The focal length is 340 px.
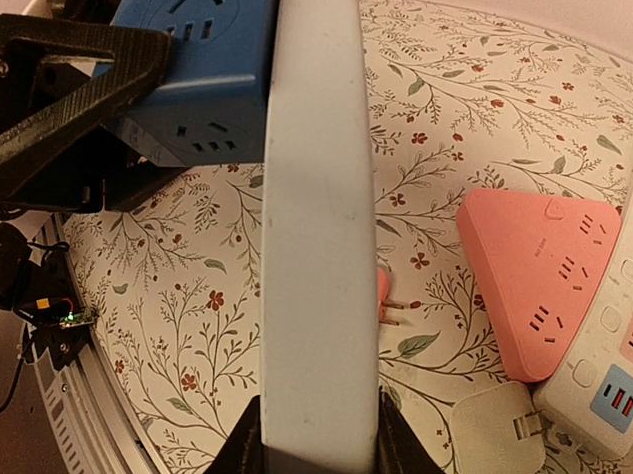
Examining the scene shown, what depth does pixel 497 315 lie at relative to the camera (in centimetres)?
19.0

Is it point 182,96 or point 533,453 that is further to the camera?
point 533,453

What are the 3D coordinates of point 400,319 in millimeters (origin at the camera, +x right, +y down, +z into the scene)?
(61, 60, 238)

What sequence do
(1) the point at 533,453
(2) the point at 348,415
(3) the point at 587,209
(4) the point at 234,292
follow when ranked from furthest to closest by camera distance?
(4) the point at 234,292, (3) the point at 587,209, (1) the point at 533,453, (2) the point at 348,415

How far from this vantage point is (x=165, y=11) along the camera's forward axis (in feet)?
0.282

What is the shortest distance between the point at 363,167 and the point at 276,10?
6.0 cm

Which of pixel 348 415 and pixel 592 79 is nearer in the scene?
pixel 348 415

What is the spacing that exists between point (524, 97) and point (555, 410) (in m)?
0.319

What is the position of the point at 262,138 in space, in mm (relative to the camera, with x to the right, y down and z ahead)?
(-17, -31, 102)

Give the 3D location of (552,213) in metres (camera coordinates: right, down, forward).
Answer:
(0.163, -0.016, 0.197)

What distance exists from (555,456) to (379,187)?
26.2 centimetres

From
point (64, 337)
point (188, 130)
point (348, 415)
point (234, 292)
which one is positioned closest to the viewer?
point (348, 415)

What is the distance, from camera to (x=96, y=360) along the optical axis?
0.969 ft

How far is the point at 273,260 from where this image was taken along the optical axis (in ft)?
0.246

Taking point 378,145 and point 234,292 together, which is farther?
point 378,145

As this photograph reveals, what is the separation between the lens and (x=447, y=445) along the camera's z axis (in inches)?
7.17

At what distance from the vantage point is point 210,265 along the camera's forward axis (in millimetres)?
315

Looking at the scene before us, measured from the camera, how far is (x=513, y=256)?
0.634ft

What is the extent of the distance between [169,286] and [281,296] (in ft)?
0.929

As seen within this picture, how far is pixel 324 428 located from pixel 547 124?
35.8 centimetres

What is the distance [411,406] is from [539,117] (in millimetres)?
308

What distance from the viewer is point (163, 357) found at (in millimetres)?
277

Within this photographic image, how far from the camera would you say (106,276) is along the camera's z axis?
1.164 feet
